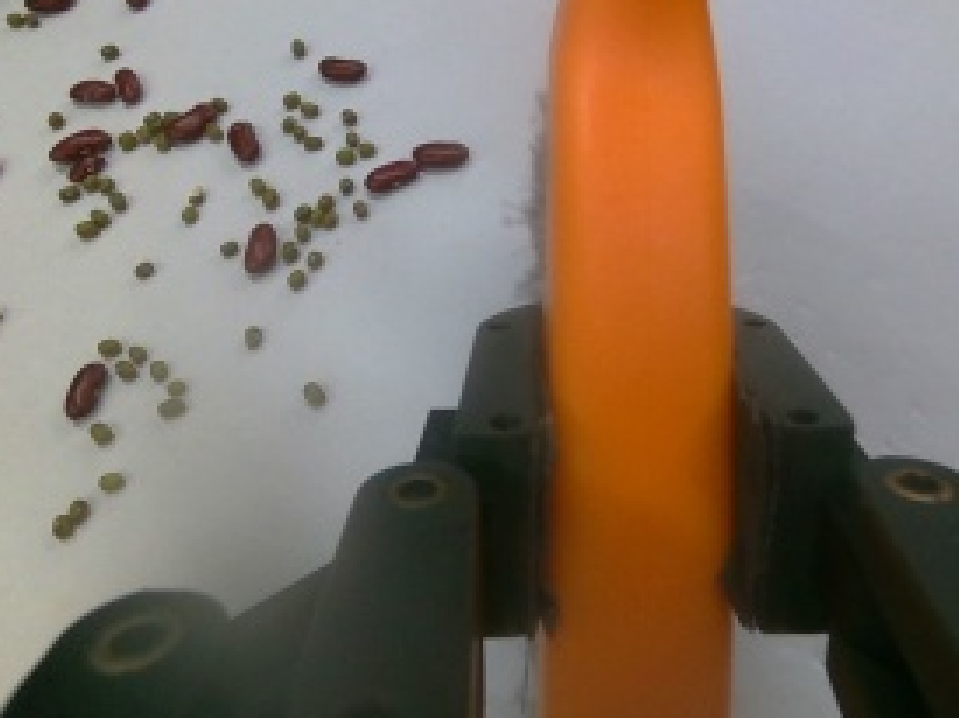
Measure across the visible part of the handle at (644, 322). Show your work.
True size ≈ 2.1 cm
Edge pixels: (547, 321), (733, 323)
Apparent size = sqrt((733 - 547)^2 + (323 - 321)^2) = 186 px
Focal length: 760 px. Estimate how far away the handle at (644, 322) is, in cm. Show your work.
Depth = focal length * true size / apparent size = 760 * 2.1 / 186 = 8.6 cm
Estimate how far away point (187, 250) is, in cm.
21.0
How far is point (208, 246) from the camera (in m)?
0.210
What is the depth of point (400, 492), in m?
0.071
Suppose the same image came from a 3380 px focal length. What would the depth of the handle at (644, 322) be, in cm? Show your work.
Depth = focal length * true size / apparent size = 3380 * 2.1 / 186 = 38.2 cm
